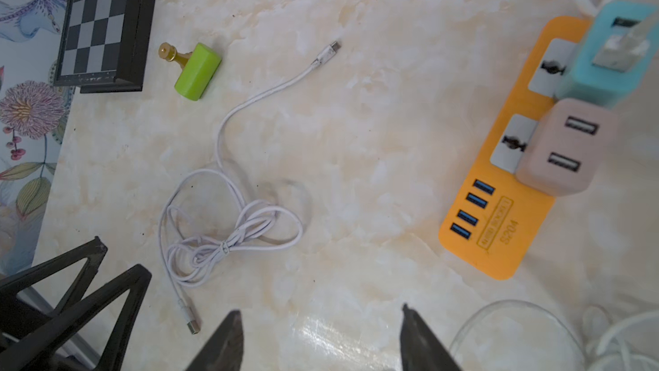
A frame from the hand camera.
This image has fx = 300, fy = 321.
In the end effector's frame, what is the left/right and up/down move toward the teal adapter at x=595, y=80? (Use "missing" if it's out of view.) -> right by 0.134m; up by 0.055m
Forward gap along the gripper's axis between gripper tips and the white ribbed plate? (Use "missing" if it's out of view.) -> missing
Give a pixel on a pink adapter, and its distance along the optical axis in meters. (Use "missing" if it's out of view.) -> x=562, y=148, 0.149m
Is there an orange power strip in view? (yes/no) -> yes
